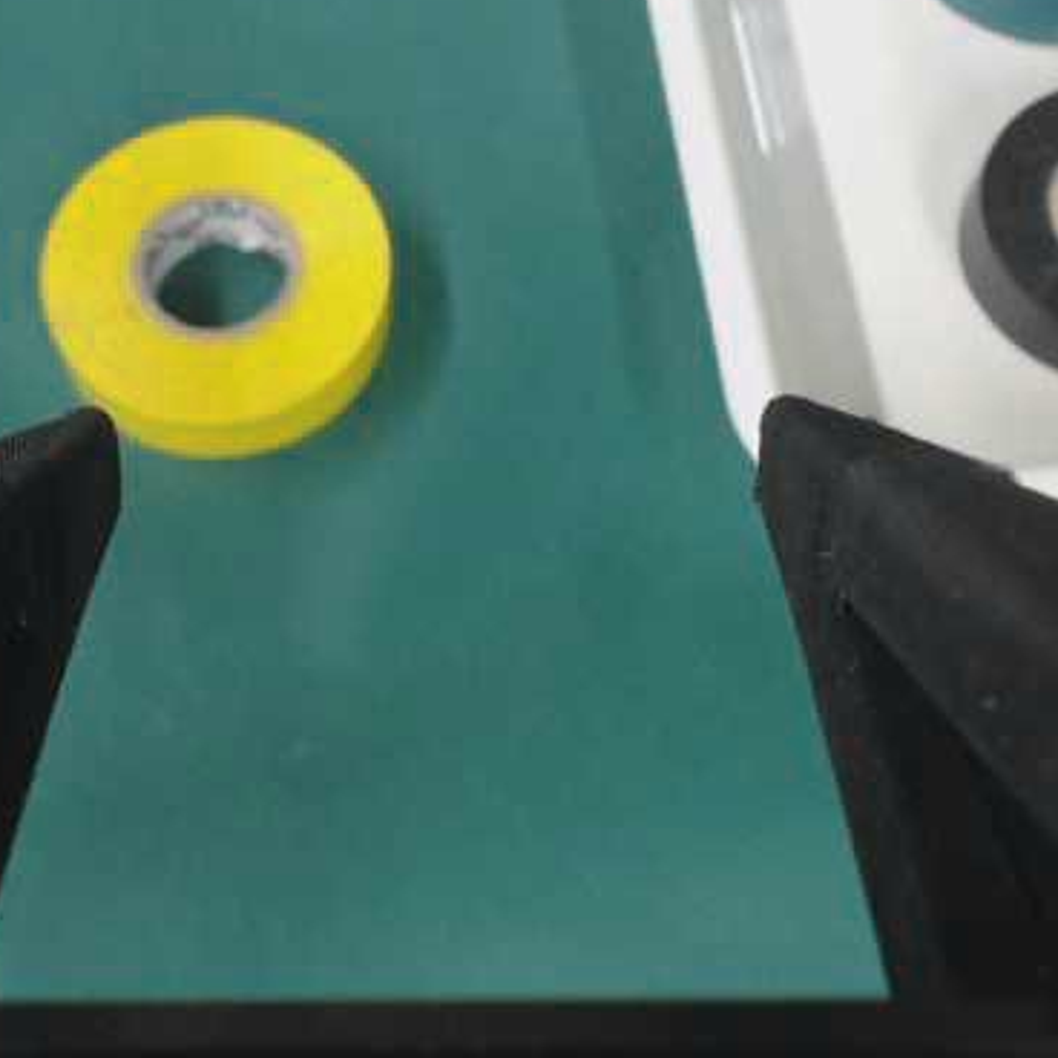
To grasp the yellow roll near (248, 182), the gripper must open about 7.2 cm.
